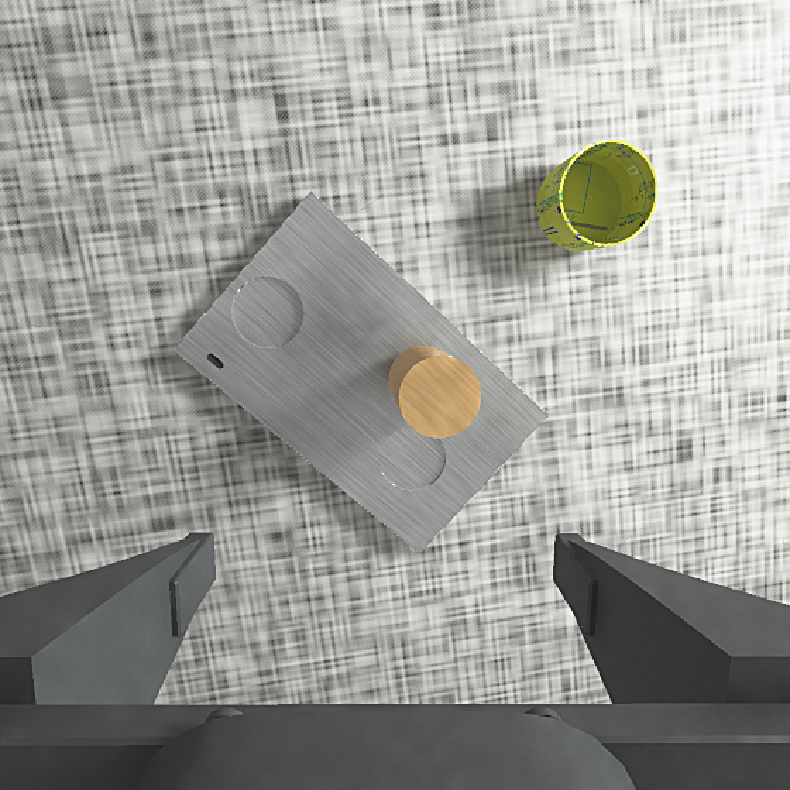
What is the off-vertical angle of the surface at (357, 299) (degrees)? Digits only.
90
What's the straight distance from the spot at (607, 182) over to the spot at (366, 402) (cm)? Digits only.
21
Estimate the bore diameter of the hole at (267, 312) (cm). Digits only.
4
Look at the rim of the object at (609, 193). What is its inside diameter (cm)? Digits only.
6
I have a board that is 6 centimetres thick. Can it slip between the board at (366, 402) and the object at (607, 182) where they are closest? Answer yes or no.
Yes
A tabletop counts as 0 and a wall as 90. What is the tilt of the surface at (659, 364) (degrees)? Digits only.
0
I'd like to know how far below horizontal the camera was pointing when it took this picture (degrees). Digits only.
79
